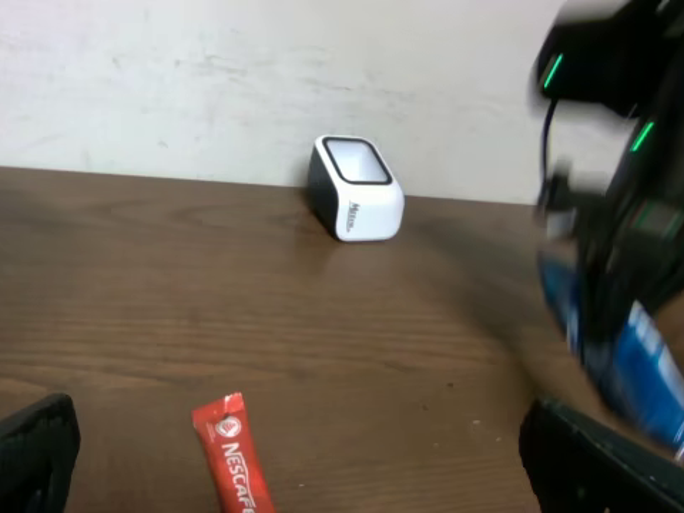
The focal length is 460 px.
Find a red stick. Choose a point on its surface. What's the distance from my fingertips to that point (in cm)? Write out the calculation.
Where the fingertips would meet: pixel (292, 421), depth ≈ 9.5 cm
Red stick: pixel (234, 456), depth ≈ 26.6 cm
Ahead = object depth − fingertip depth = 26.6 − 9.5 = 17.1 cm
Right of the fingertips ≈ -3.5 cm
Down from the fingertips ≈ 8.1 cm
Straight-line distance = √(ahead² + right² + down²) = √(17.1² + (-3.5)² + 8.1²) = 19.2 cm
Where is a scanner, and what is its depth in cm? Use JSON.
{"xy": [356, 188], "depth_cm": 51.2}
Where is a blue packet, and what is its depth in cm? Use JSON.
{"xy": [636, 372], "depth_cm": 29.3}
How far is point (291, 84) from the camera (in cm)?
57.5
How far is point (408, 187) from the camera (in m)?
0.69
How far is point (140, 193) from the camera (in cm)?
55.1
